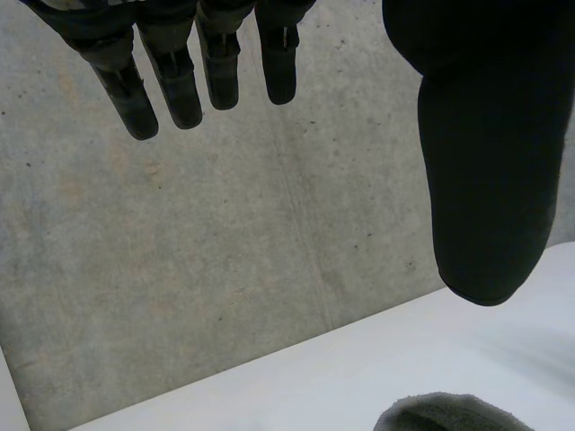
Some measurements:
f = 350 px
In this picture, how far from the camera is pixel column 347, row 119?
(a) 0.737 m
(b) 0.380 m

a

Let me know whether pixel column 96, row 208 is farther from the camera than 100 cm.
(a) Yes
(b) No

b

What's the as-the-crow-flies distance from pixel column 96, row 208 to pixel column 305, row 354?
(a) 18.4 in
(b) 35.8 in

a

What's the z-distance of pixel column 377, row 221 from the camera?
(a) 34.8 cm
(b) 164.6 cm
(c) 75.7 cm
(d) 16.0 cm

c

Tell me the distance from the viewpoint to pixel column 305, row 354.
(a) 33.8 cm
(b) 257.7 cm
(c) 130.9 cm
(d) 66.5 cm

d

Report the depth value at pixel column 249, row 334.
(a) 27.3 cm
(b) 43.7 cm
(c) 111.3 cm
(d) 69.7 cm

d

